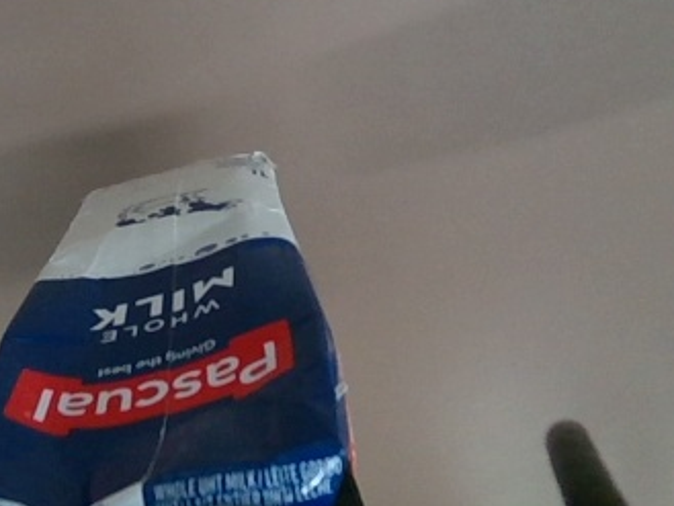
nearer the camera? the surface at (x=373, y=39) or the surface at (x=302, y=425)
the surface at (x=302, y=425)

nearer the camera? the surface at (x=3, y=490) or the surface at (x=148, y=271)
the surface at (x=3, y=490)

nearer the camera? the surface at (x=72, y=478) or the surface at (x=234, y=320)
the surface at (x=72, y=478)

i need the depth for the surface at (x=117, y=476)
A rough figure will do. Spell it out.
one hundred twenty-three millimetres

Estimate, in the real 3D scene, the distance from the surface at (x=117, y=476) to the surface at (x=373, y=39). A rough figure will do. Spell it out.
three hundred forty-seven millimetres

